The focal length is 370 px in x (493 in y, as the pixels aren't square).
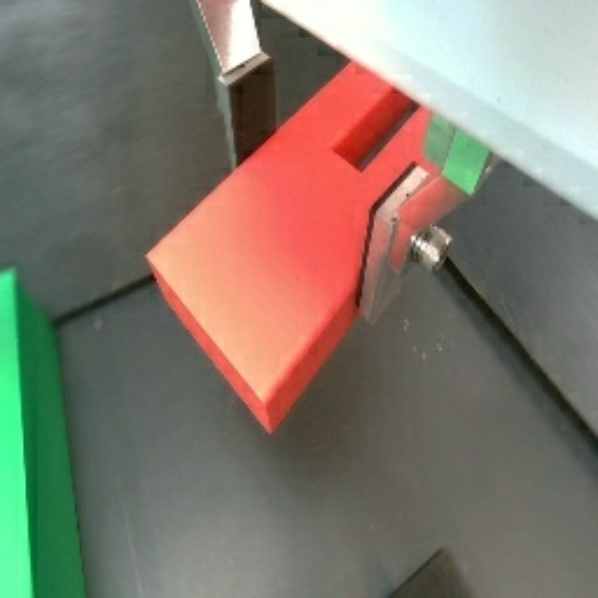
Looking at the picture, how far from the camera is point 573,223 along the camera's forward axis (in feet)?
0.747

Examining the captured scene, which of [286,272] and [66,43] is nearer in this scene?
[286,272]

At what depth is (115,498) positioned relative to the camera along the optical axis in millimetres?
202

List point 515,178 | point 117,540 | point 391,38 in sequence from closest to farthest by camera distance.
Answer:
point 391,38 < point 117,540 < point 515,178

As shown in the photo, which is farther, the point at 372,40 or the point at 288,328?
the point at 288,328

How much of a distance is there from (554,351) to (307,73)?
0.757 feet

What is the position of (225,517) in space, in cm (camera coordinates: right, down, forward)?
(-3.6, 8.9, 19.8)

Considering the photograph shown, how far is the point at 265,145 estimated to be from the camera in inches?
6.38

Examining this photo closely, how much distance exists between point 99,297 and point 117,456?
9.0 centimetres

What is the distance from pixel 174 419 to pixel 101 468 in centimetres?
4.4

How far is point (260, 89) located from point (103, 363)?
0.175 m

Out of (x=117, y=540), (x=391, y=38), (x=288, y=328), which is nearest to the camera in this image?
(x=391, y=38)

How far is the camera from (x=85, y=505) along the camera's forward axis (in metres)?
0.200

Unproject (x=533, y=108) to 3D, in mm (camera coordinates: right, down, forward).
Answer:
(38, -22, 57)

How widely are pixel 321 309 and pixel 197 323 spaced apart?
0.144 ft

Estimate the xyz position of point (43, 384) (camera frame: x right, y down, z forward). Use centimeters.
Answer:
(-14.3, 3.7, 20.7)

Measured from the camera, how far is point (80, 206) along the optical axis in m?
0.247

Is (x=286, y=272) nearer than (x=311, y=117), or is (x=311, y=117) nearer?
(x=286, y=272)

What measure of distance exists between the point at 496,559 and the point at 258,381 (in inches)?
6.31

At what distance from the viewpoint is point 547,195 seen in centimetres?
23.9

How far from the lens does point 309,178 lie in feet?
0.502

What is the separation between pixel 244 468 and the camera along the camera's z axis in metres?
0.210

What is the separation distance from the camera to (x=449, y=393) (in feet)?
0.763
